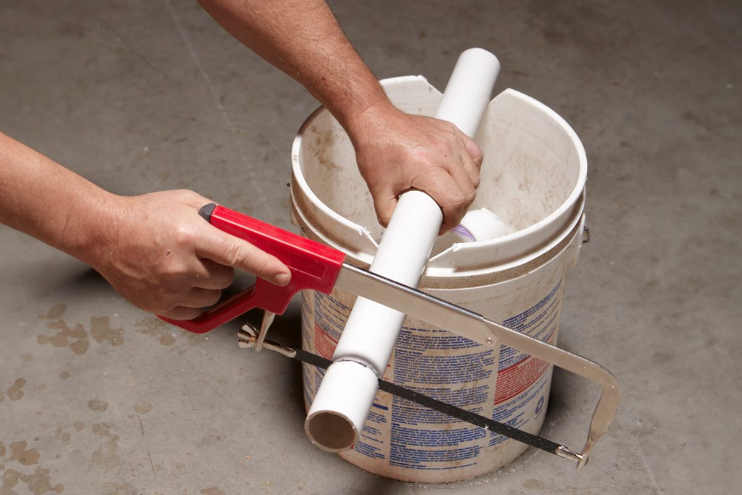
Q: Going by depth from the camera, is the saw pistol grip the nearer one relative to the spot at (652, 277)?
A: yes
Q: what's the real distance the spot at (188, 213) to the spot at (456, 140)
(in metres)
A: 0.3
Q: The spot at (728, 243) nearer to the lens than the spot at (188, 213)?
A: no
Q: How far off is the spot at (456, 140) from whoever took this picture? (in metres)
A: 1.3
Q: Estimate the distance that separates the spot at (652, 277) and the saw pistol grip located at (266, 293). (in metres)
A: 0.7
